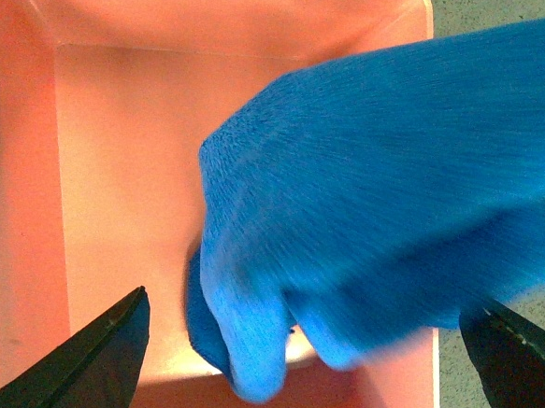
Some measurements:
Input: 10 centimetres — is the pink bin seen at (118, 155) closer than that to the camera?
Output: no
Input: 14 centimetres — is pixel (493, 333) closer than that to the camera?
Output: yes
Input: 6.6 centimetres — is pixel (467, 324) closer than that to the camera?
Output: no
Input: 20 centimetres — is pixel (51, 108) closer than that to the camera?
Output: no
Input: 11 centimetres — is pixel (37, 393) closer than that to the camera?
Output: yes
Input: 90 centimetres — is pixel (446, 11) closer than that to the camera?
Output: yes
